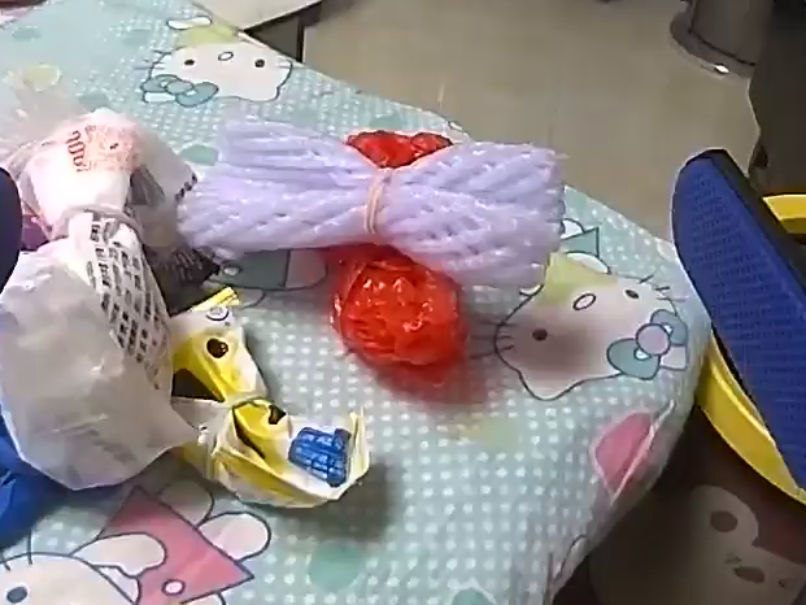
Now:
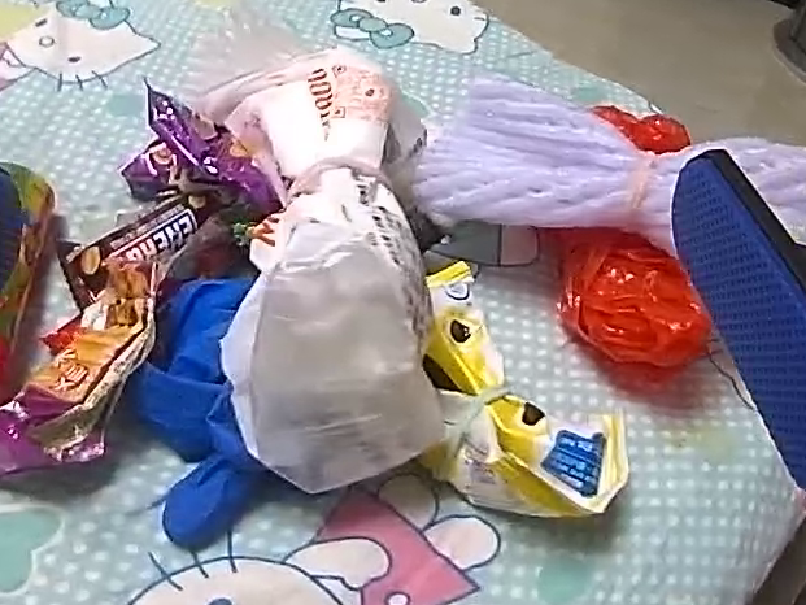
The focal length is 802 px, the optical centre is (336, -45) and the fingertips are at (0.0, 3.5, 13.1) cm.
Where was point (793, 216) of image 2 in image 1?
[523, 211]
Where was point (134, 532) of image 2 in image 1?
out of view
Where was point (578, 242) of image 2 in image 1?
[341, 258]
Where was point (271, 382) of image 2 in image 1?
[16, 393]
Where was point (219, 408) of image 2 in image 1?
out of view
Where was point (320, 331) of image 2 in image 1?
[36, 344]
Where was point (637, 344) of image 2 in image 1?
[385, 346]
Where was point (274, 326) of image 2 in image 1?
[5, 344]
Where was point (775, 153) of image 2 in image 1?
[499, 154]
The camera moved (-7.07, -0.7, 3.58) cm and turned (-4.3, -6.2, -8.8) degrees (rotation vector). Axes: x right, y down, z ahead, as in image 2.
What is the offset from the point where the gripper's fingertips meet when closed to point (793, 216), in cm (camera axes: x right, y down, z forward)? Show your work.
Match in image 1: (523, 211)
Lens distortion: too large to triangulate
Depth by eye ≈ 21.8 cm
Right of the camera ≈ 14.8 cm
Down from the camera ≈ 8.4 cm
From the fingertips = (right, down, depth) - fingertips = (14.8, 8.4, 21.8) - (0.0, 3.5, 13.1) = (14.8, 4.9, 8.7) cm
Between the fingers? no
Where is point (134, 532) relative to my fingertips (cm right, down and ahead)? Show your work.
Match in image 1: out of view, so can't triangulate
Depth by eye ≈ 16.9 cm
Right of the camera ≈ -5.4 cm
Down from the camera ≈ 15.5 cm
From the fingertips = (right, down, depth) - fingertips = (-5.4, 15.5, 16.9) - (0.0, 3.5, 13.1) = (-5.4, 12.0, 3.8) cm
Between the fingers? no
